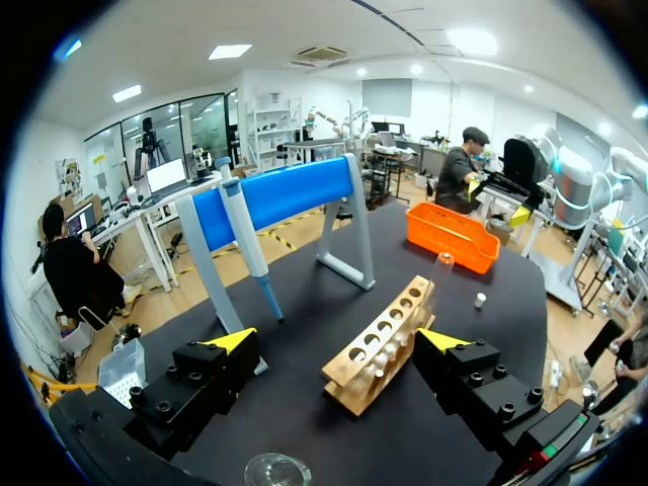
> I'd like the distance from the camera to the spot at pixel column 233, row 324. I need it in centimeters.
About 25.3 cm
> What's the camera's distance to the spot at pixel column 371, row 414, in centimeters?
About 24.5 cm
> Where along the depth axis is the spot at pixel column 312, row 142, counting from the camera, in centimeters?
About 321.2 cm
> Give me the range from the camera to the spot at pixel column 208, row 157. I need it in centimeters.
About 140.1 cm
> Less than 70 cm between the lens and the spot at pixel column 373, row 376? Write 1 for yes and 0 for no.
1
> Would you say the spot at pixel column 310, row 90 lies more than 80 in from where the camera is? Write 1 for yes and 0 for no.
1
